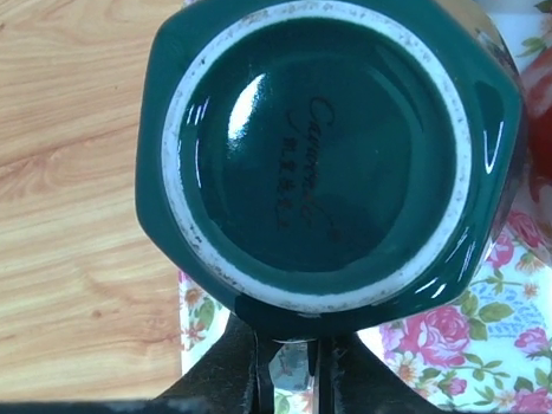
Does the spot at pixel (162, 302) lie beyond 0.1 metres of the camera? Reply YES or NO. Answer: YES
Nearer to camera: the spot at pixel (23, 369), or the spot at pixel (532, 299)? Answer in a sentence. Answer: Checking the spot at pixel (23, 369) against the spot at pixel (532, 299), the one with less depth is the spot at pixel (532, 299).
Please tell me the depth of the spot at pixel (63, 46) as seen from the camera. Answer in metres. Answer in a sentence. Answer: The spot at pixel (63, 46) is at a depth of 0.198 metres.
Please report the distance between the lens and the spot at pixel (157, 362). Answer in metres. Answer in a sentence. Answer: The camera sees the spot at pixel (157, 362) at a depth of 0.223 metres.
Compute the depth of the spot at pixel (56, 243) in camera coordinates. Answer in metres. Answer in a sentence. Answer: The distance from the camera to the spot at pixel (56, 243) comes out to 0.217 metres.
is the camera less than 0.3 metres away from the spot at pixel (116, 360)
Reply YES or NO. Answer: YES
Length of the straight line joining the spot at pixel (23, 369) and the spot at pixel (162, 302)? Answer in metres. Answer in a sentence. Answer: As the crow flies, the spot at pixel (23, 369) to the spot at pixel (162, 302) is 0.078 metres.
